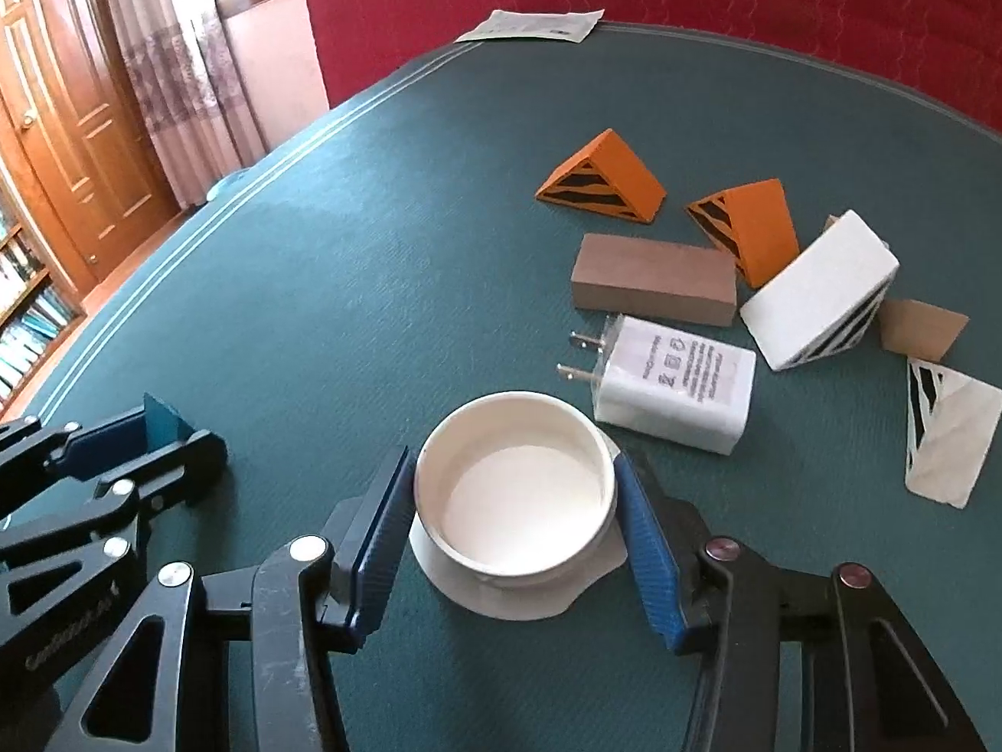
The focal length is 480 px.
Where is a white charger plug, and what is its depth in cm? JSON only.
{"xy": [673, 384], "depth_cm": 12.6}
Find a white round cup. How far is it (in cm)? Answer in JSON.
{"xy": [514, 489], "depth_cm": 11.7}
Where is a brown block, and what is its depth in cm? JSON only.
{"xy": [654, 279], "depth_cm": 16.3}
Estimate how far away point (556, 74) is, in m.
0.34
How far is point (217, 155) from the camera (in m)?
1.51
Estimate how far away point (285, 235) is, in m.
0.24
